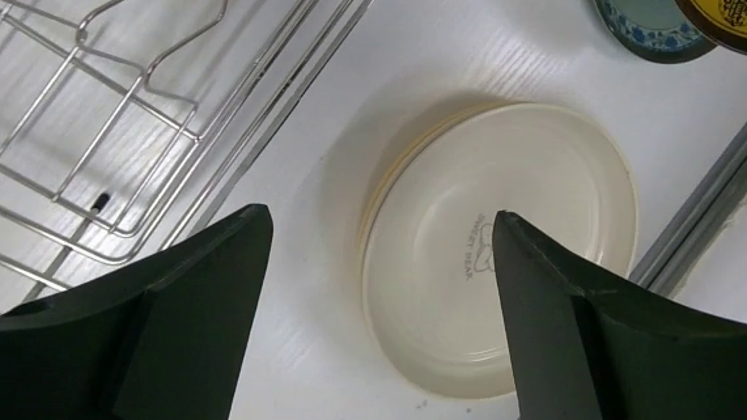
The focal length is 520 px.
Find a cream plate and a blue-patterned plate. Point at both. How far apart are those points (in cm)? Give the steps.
Cream plate: at (539, 162), depth ~ 34.2 cm
Blue-patterned plate: at (639, 9), depth ~ 35.6 cm
Gap across the image ~ 13.0 cm
Depth gap = 35.6 - 34.2 = 1.4 cm
Total distance = sqrt(gap across the image**2 + depth gap**2) = sqrt(13.0**2 + 1.4**2) = 13.1 cm
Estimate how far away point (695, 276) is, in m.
0.42
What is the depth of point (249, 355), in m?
0.33
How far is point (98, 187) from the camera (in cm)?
27.8
